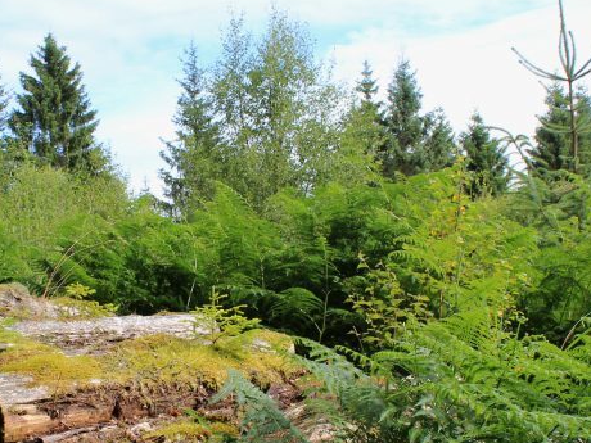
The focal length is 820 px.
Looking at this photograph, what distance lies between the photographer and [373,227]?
6.15 meters

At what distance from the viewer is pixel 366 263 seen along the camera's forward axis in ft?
19.4

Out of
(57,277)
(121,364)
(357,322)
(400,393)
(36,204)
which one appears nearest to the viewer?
(400,393)

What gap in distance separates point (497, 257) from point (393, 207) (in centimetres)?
174

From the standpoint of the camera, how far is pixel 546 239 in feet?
16.7

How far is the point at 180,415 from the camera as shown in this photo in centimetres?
355

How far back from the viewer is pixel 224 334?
4.48 metres

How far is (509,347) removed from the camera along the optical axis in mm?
2489

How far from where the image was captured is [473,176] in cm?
576

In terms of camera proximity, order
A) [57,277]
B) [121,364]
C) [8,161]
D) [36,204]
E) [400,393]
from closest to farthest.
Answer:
[400,393], [121,364], [57,277], [36,204], [8,161]

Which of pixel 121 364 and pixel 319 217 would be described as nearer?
pixel 121 364

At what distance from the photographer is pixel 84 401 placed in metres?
3.44

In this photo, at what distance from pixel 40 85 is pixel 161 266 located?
39.4 metres

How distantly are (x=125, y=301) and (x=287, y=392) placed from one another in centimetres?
289

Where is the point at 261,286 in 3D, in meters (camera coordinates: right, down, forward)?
(-0.26, 0.50, 6.22)

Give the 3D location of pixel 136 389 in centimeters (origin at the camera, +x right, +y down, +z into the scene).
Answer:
(-73, 78, 367)

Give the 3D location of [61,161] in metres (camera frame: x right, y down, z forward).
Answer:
(-12.01, -3.14, 41.22)

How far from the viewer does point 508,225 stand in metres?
5.26

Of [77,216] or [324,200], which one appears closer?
[324,200]

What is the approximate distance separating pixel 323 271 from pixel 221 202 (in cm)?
111

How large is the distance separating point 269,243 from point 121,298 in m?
1.41

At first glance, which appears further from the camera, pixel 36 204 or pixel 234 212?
pixel 36 204

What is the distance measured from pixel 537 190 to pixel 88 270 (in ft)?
12.5
